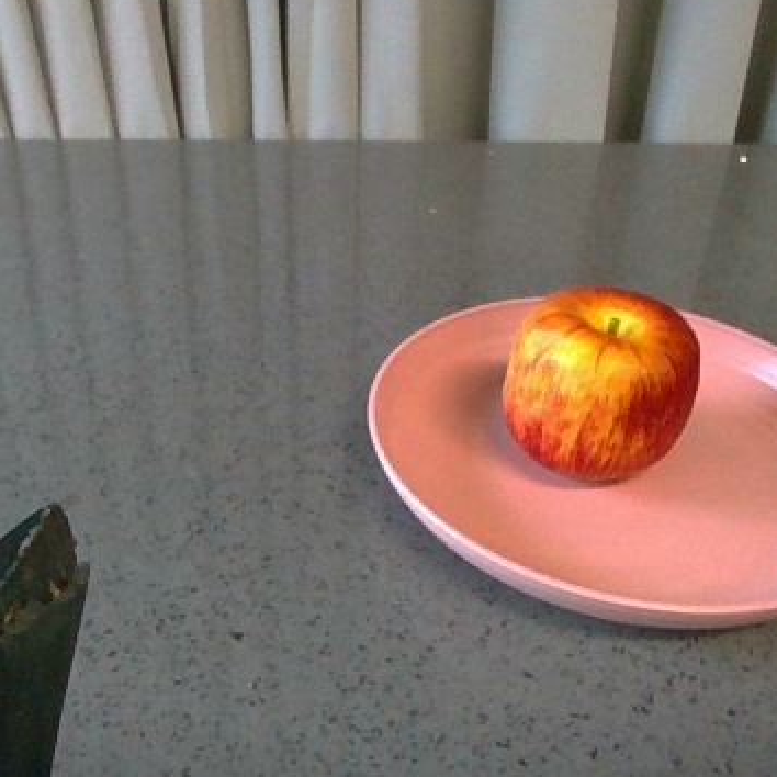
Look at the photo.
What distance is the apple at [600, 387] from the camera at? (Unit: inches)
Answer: Roughly 11.9 in.
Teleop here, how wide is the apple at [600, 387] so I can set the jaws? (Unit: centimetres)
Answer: Roughly 6.6 cm.
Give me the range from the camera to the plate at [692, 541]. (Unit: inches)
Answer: Roughly 12.3 in.
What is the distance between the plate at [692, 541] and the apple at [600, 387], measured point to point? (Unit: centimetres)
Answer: Roughly 6.7 cm.
